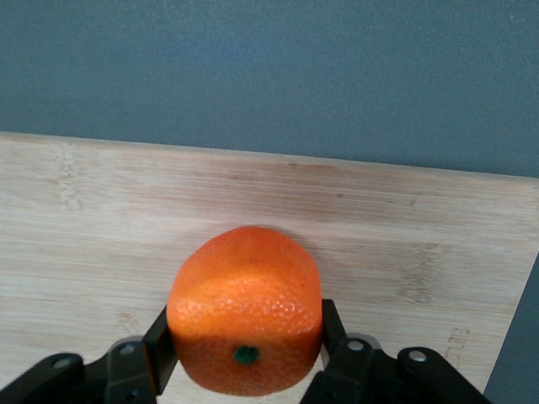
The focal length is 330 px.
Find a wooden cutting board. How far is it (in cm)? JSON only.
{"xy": [424, 252], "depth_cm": 16.6}
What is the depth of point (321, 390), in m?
0.085
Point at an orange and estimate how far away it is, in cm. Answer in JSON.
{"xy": [244, 307], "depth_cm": 12.0}
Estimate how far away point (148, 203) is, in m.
0.163
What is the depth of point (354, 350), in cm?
11.0
